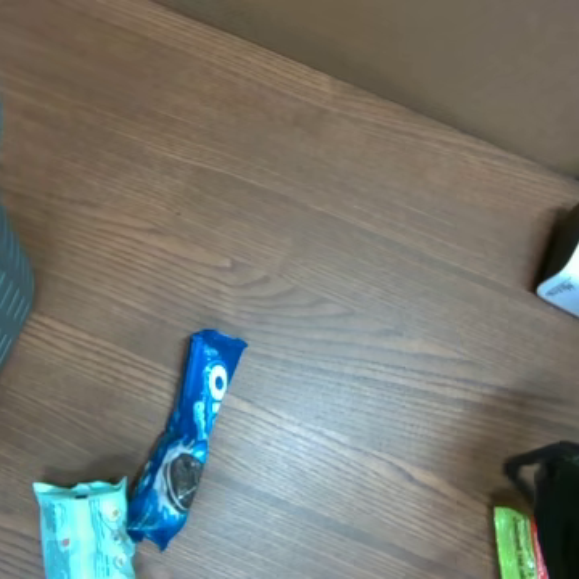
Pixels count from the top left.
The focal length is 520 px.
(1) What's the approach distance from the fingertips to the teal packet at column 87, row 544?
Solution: 20.8 centimeters
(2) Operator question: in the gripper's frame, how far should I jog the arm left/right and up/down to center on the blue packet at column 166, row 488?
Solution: 7.3 centimeters to the left, 26.2 centimeters down
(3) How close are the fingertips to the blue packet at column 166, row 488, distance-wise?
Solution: 36.5 centimeters
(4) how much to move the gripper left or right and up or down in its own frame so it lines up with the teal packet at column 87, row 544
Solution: 13.1 centimeters to the left, 28.6 centimeters down
